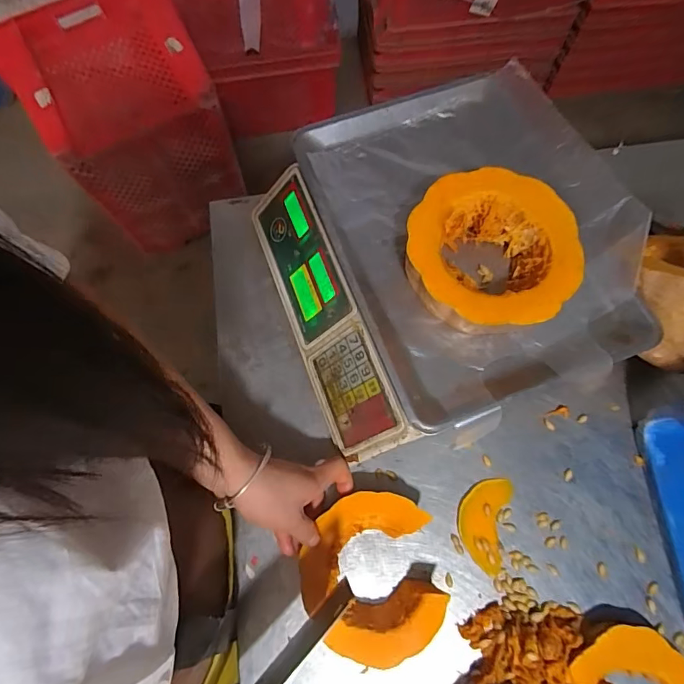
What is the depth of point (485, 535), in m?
0.437
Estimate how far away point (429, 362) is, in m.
0.403
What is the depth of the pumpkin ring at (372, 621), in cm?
41.3
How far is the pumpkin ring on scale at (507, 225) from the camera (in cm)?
39.6
